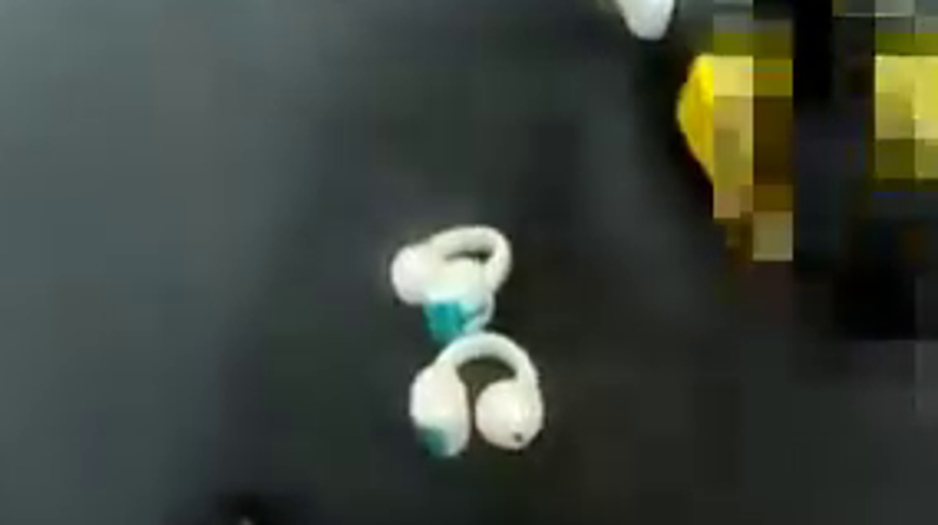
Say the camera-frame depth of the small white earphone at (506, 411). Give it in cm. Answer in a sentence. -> The z-distance from the camera to the small white earphone at (506, 411) is 14.2 centimetres.
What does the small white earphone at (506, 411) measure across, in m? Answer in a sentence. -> The small white earphone at (506, 411) has a width of 0.027 metres.
